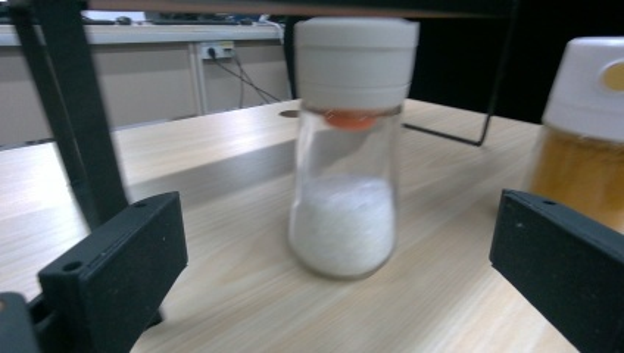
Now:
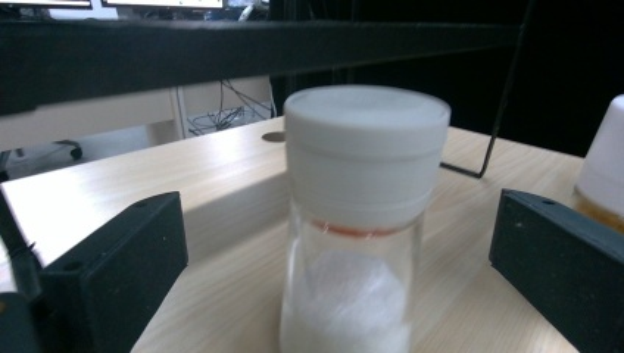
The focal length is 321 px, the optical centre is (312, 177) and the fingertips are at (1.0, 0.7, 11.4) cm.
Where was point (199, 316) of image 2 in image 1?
[221, 229]
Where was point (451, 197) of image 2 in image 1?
[449, 159]
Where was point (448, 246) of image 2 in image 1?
[442, 191]
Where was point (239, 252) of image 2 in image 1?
[255, 190]
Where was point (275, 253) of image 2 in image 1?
[287, 191]
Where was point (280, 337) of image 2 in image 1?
[289, 235]
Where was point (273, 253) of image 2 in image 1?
[285, 191]
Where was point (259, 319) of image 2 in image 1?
[273, 231]
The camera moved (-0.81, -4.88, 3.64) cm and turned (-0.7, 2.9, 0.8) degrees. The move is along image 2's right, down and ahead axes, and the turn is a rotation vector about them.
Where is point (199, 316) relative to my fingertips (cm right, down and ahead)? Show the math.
Same point in image 1: (221, 229)
Lens distortion: small
Without the rotation = (221, 229) rotated by (0.7, -2.9, -0.8) degrees = (204, 227)
Disparity in y = 227 - 316 = -89 px
Pixels from centre = 227 - 177 = 50 px
Depth = (focal length × move down - pixels from centre × move ahead) / disparity = (321 × (-4.88) - 50 × 3.64) / (-89) = (-1566.48 - 182) / (-89) = -1748.48 / (-89) = 19.6 cm
Right of the camera ≈ -7.0 cm
Down from the camera ≈ 8.7 cm
Offset = (right, down, depth) - fingertips = (-7.0, 8.7, 19.6) - (1.0, 0.7, 11.4) = (-8.0, 8.0, 8.2) cm
Would the fingertips close on that exact spot? no
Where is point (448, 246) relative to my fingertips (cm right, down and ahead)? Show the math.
Same point in image 1: (442, 191)
Lens distortion: small
Without the rotation = (442, 191) rotated by (0.7, -2.9, -0.8) degrees = (424, 185)
Disparity in y = 185 - 246 = -61 px
Pixels from centre = 185 - 177 = 8 px
Depth = (focal length × move down - pixels from centre × move ahead) / disparity = (321 × (-4.88) - 8 × 3.64) / (-61) = (-1566.48 - 29.12) / (-61) = -1595.6 / (-61) = 26.2 cm
Right of the camera = (x - centre x) × depth / focal length = (448 - 312) × 26.2 / 321 = 11.1 cm
Down from the camera = (y - centre y) × depth / focal length = (246 - 177) × 26.2 / 321 = 5.6 cm
Offset = (right, down, depth) - fingertips = (11.1, 5.6, 26.2) - (1.0, 0.7, 11.4) = (10.1, 4.9, 14.8) cm
Would the fingertips close on that exact spot? no
